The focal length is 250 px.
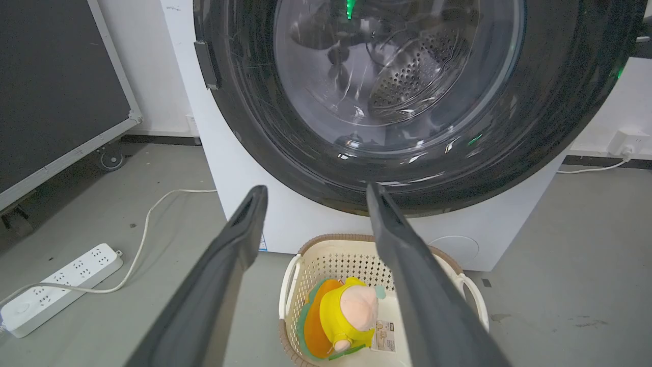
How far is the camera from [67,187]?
93.7 cm

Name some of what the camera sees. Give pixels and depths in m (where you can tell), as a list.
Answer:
- bulging glass window [387,67]
- white washing machine [234,170]: 0.469 m
- washing machine door [535,128]: 0.307 m

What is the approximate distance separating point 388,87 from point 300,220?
0.31 m

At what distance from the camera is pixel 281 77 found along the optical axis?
0.37 meters

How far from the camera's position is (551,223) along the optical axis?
69.9 centimetres

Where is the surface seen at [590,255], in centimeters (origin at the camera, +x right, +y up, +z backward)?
(70.0, -20.2, -60.3)

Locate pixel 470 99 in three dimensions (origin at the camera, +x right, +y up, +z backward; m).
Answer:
(0.218, 0.115, -0.356)

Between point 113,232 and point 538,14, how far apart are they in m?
1.05

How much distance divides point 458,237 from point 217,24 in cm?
54.8

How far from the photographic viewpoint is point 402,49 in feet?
1.15

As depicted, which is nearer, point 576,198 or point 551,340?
point 551,340

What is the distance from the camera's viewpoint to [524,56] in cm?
29.1

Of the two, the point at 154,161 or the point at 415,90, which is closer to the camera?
the point at 415,90

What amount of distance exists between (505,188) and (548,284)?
40.0cm

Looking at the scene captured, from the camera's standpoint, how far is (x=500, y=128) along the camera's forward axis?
329mm

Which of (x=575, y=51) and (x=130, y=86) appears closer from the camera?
(x=575, y=51)

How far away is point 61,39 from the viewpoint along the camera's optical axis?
723mm

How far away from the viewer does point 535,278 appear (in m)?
0.56
